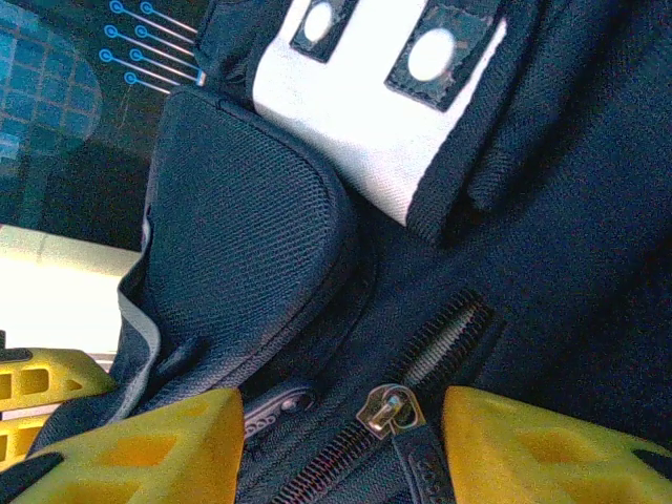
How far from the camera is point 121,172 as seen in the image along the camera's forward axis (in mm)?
676

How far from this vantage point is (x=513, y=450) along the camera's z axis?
0.063m

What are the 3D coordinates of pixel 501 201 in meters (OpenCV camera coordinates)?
(0.036, -0.012, 0.090)

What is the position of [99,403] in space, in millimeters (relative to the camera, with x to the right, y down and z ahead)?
(-102, 63, 174)

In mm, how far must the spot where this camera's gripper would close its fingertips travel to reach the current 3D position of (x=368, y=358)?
14

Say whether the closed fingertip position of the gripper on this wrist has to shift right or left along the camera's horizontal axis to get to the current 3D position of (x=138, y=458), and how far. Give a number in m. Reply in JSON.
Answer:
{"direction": "left", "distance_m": 0.037}

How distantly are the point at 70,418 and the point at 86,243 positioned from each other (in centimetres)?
48.6

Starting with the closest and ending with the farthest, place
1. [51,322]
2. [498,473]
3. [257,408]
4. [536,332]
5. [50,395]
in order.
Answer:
[498,473], [536,332], [257,408], [50,395], [51,322]

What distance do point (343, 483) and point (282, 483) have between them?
17 mm

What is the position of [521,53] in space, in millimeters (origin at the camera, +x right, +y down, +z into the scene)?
(39, -44, 87)

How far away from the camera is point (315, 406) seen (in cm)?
10.6

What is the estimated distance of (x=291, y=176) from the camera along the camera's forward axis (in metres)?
0.123

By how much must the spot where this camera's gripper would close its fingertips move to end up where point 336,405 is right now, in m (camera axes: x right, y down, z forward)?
(-0.002, 0.003, 0.010)

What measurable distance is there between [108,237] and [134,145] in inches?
6.34

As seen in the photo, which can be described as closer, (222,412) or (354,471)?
(222,412)

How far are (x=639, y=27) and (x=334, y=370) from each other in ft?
0.326

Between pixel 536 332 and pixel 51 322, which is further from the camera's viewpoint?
pixel 51 322

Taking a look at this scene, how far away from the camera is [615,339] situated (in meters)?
0.079

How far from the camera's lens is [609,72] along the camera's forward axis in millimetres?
82

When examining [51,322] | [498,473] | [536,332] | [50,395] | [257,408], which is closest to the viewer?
[498,473]

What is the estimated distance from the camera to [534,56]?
3.43 inches

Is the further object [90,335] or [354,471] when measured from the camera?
[90,335]

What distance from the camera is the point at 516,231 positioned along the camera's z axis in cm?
8.9

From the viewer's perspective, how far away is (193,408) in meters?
0.080

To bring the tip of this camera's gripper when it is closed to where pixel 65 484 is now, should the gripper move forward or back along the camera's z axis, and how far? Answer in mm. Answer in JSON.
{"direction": "back", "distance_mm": 36}

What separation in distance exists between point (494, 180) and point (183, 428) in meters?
0.079

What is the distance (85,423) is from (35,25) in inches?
25.96
